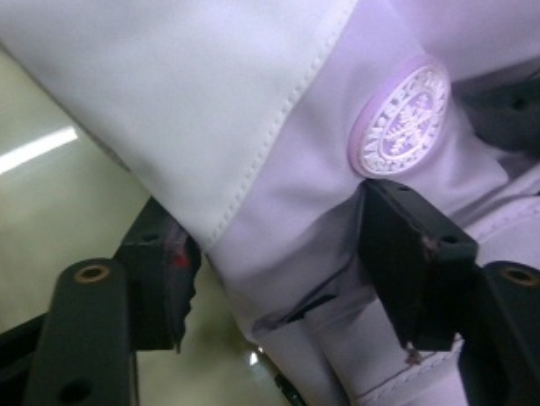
Input: Okay, and how long is the round embossed emblem? In cm, please.
Output: About 2.8 centimeters
